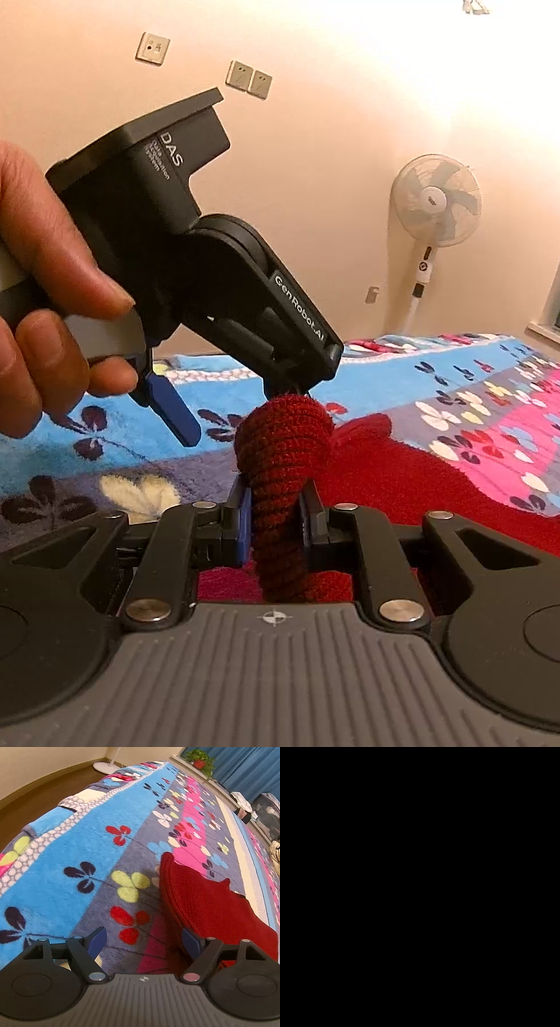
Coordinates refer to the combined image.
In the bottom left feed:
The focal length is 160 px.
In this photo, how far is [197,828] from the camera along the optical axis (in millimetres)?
555

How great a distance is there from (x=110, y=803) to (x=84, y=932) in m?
0.32

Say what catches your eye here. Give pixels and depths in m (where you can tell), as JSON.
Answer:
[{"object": "red knitted garment", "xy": [210, 902]}, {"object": "bright fleece blanket", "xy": [98, 838], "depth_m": 0.291}]

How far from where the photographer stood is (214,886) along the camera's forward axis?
0.34m

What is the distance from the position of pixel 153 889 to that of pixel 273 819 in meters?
2.44

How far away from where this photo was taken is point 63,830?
0.26m

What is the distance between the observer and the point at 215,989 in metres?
0.05

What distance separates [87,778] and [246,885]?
164.7cm

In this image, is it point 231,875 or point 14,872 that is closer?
point 14,872

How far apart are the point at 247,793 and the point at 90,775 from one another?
234.9cm

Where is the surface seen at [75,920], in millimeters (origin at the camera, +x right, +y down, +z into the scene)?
(-87, 44, 200)

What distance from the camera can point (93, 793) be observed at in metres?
0.36

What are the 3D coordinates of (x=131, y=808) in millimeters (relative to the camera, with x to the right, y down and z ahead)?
(-24, -215, 401)

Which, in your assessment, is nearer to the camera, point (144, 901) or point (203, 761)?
point (144, 901)

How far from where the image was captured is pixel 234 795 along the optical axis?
1700mm

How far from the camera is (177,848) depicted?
0.41 metres

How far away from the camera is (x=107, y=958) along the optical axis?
19.5 cm
